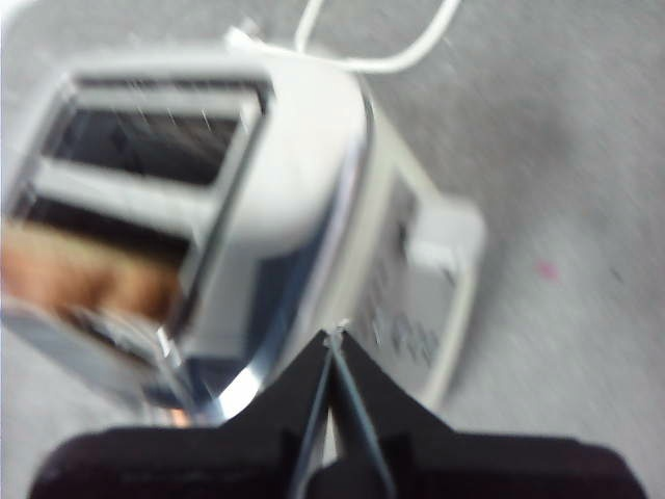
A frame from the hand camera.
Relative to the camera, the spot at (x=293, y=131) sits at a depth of 17.9 centimeters.
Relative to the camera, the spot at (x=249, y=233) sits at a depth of 17.3 centimeters.
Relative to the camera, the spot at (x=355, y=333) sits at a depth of 18.1 centimeters.
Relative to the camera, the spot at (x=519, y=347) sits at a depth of 28.7 centimeters.
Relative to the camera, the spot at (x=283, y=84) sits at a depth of 18.9 centimeters.
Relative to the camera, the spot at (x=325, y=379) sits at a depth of 10.3 centimeters.
